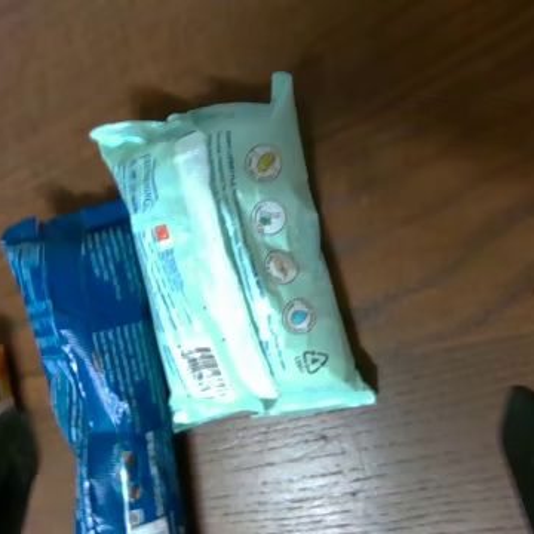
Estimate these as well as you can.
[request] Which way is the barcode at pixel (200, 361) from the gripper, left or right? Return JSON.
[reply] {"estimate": "left"}
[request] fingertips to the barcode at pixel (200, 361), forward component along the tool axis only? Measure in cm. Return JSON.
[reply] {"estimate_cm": 8.2}
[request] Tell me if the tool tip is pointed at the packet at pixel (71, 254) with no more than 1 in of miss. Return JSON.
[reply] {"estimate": false}
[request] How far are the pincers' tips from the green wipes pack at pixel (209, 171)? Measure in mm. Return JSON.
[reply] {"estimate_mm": 98}
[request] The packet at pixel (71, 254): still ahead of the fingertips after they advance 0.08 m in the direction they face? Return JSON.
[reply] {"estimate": true}
